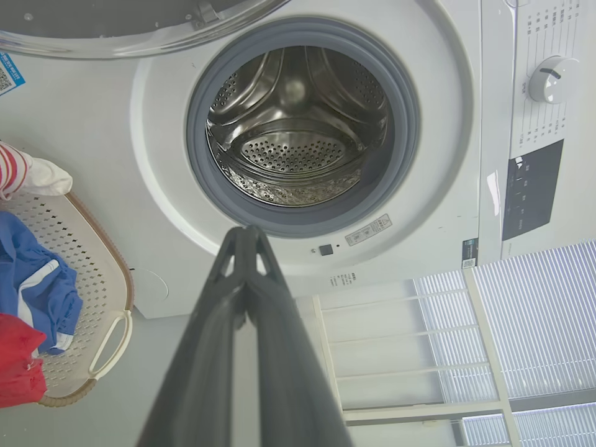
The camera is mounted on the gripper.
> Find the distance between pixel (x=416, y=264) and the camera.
58.2 cm.
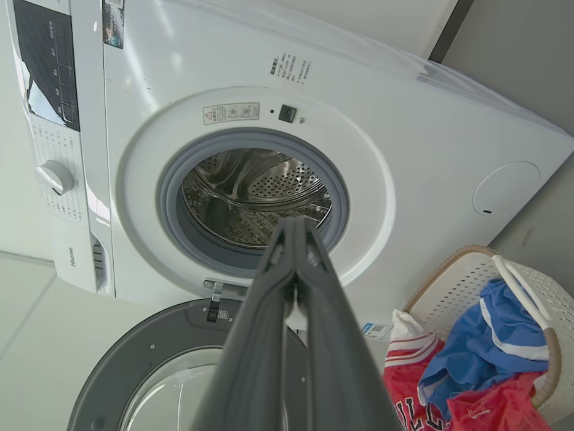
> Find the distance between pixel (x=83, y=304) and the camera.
125.3 cm.
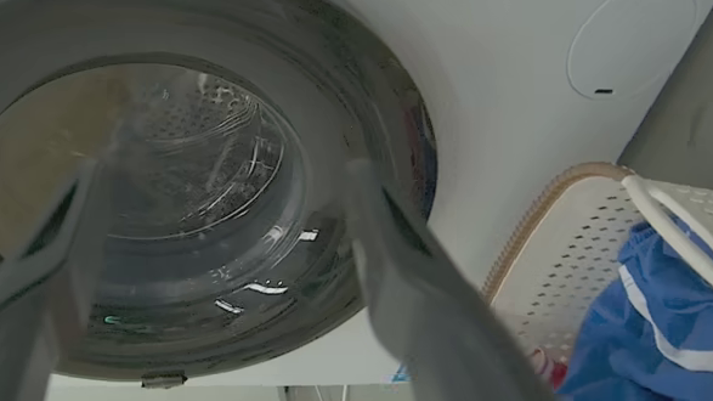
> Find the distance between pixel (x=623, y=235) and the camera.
60.1 cm.
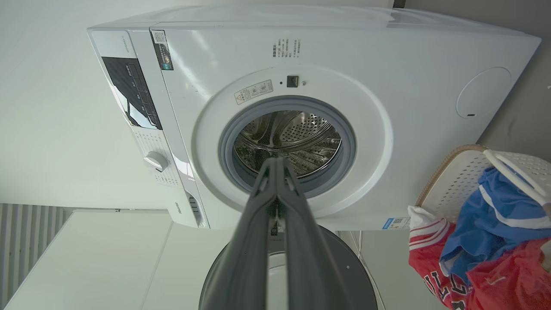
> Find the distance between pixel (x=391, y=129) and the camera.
46.5 cm.
